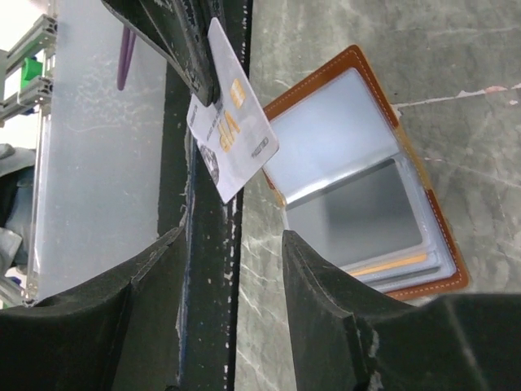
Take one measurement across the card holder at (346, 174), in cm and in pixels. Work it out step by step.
Real span ≈ 15.0 cm
Opposite edges: (295, 85), (409, 298)
Span in the image = √((409 - 295)² + (298 - 85)²) = 242 px
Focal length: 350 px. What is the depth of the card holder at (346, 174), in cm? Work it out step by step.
Distance from the camera = focal length × real span / span in the image = 350 × 15.0 / 242 = 21.7 cm
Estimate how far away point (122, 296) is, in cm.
7.9
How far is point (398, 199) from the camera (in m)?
0.205
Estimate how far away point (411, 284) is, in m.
0.205
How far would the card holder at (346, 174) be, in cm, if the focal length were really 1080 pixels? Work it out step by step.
Distance from the camera = focal length × real span / span in the image = 1080 × 15.0 / 242 = 66.9 cm
